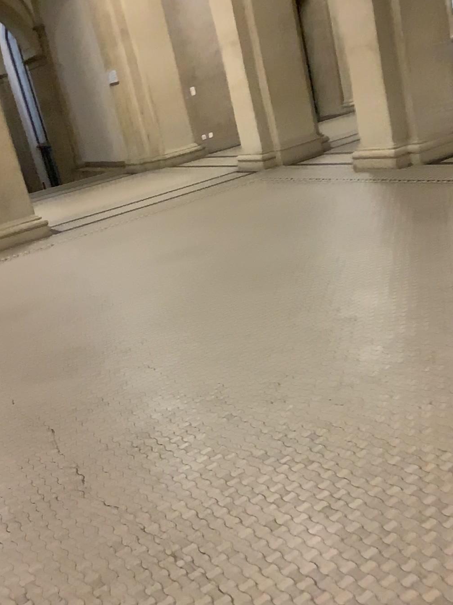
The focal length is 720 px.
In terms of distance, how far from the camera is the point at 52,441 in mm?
3164

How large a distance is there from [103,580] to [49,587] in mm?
173

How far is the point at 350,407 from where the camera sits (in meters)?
2.81

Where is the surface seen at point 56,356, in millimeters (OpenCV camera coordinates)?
(-983, 311, 4211)

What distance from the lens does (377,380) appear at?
2973mm

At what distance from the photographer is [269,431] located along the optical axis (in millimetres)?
2786

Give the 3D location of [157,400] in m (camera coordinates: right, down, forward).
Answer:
(-0.31, 0.45, 3.31)

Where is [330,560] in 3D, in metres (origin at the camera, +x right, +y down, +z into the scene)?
(0.29, 0.72, 2.01)

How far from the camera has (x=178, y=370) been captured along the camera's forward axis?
3597 mm

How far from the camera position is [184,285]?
4.98 m

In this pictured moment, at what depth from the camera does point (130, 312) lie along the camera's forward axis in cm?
468

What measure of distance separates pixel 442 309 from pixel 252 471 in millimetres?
1512

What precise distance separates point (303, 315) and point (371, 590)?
2141mm

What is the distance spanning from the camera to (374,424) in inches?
104

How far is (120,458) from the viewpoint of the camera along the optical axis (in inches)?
113
